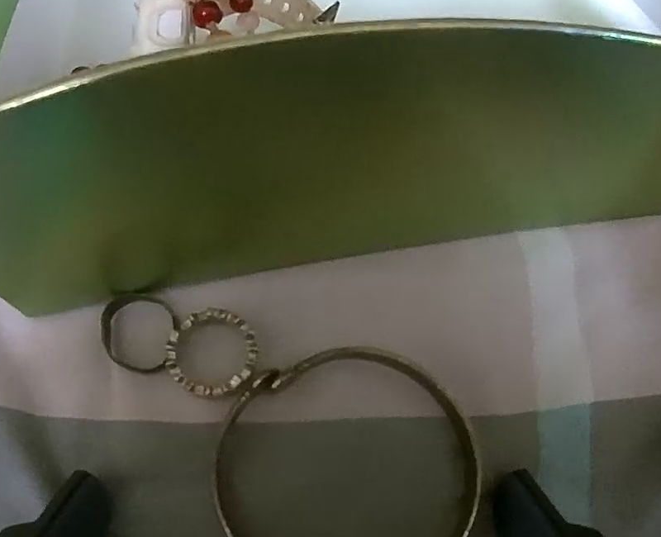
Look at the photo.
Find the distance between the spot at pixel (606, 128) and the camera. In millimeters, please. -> Maybe 96 millimeters.
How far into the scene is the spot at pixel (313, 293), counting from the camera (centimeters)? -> Roughly 13 centimeters.
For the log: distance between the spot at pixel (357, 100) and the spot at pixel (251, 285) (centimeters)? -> Approximately 6 centimeters.
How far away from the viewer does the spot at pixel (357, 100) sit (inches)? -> The depth is 3 inches.
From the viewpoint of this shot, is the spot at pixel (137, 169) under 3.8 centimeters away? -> nope
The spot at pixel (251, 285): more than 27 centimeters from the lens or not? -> nope
